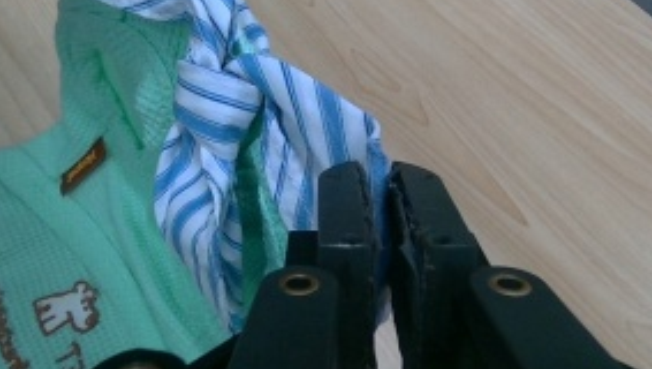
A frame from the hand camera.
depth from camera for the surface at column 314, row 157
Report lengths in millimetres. 95 mm.
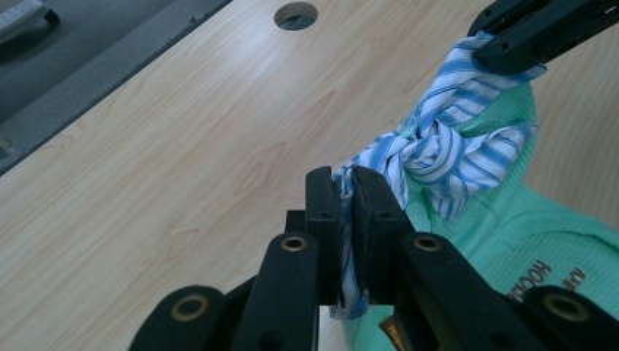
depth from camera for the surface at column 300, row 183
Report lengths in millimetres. 255 mm.
